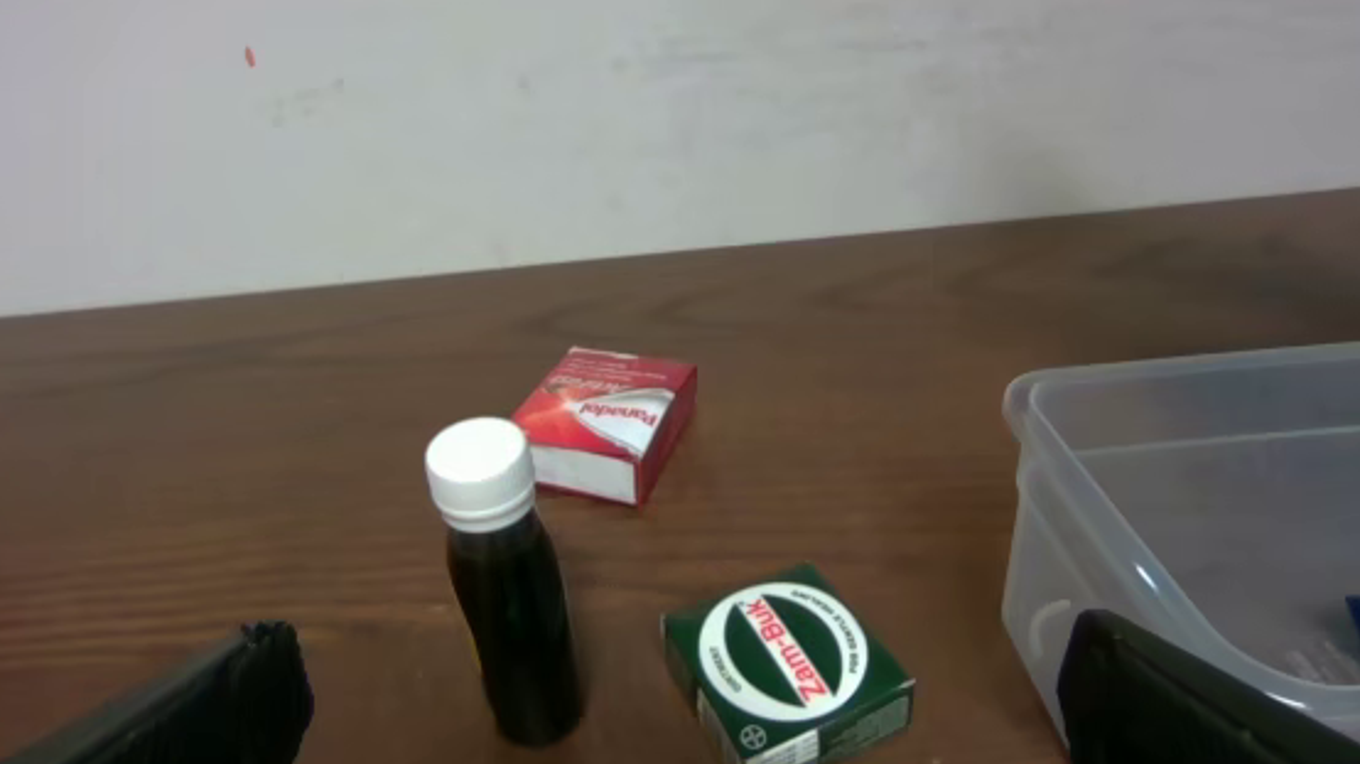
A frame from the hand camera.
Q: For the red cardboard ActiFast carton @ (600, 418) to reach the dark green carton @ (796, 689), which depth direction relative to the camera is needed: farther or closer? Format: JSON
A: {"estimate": "closer"}
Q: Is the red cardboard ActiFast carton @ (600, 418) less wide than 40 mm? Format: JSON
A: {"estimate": false}
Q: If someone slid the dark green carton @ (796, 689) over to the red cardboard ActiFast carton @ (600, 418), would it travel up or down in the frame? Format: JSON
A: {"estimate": "up"}
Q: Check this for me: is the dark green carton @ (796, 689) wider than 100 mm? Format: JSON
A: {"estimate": false}
